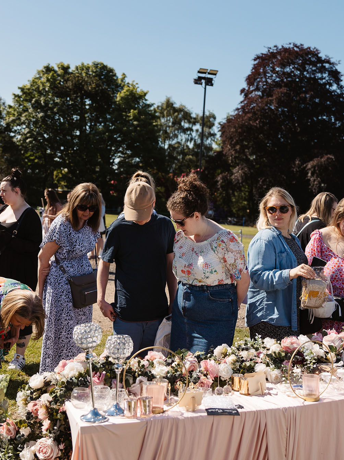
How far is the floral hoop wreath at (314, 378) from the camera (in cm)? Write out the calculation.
Endpoints: (310, 340), (310, 401)
True size ≈ 32.6 cm
Size in pixels = 401 - 340 = 61 px
Focal length ≈ 480 px
Distance = focal length * true size / size in pixels = 480 * 32.6 / 61 = 256.5 cm
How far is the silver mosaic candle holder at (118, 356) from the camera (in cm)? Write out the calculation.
Endpoints: (121, 334), (110, 415)
True size ≈ 38.5 cm
Size in pixels = sqrt((121 - 110)^2 + (415 - 334)^2) = 82 px
Distance = focal length * true size / size in pixels = 480 * 38.5 / 82 = 225.4 cm
